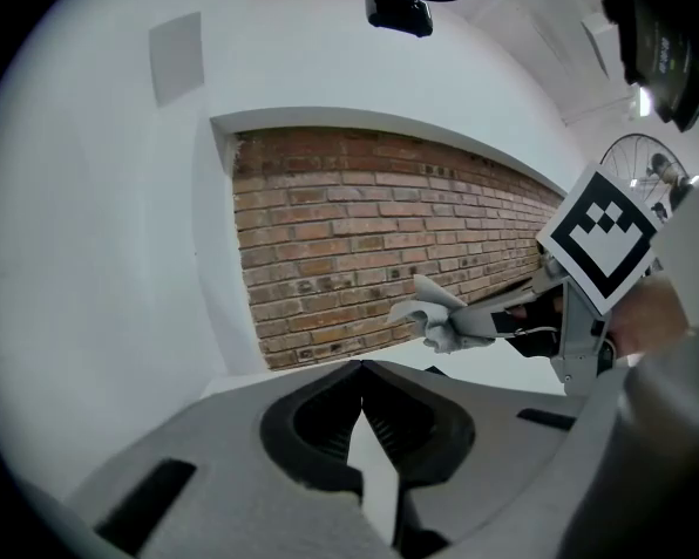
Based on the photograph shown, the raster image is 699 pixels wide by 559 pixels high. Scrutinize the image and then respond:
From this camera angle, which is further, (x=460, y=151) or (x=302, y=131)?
(x=460, y=151)

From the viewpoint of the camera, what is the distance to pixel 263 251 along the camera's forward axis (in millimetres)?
518

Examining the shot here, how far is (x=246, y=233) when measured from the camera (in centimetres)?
49.9

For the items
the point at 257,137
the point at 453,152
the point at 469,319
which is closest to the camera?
the point at 469,319

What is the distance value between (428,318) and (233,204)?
0.604 metres

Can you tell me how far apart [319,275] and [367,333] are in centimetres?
27.6

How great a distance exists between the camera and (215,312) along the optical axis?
35.4 centimetres

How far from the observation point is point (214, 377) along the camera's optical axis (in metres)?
0.326

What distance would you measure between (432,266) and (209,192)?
77.6cm

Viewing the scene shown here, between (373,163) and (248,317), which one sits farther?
(373,163)

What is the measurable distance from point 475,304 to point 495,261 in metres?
0.906

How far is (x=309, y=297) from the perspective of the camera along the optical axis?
569 mm

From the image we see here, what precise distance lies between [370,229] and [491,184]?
793 millimetres

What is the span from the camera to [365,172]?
563 mm

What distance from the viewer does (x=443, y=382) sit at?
7.1 cm

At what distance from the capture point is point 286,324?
0.561 m

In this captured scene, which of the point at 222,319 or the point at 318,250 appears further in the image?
the point at 318,250

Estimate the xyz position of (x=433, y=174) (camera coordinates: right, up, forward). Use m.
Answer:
(0.347, 0.445, 0.627)

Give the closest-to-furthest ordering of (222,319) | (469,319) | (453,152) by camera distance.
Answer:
(469,319)
(222,319)
(453,152)

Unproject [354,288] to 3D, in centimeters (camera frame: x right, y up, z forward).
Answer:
(1.8, -3.2, 60.3)

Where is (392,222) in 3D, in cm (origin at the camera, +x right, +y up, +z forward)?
(15.4, 20.9, 60.9)

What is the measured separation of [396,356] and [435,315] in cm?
25.0

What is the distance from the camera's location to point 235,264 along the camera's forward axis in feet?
1.577
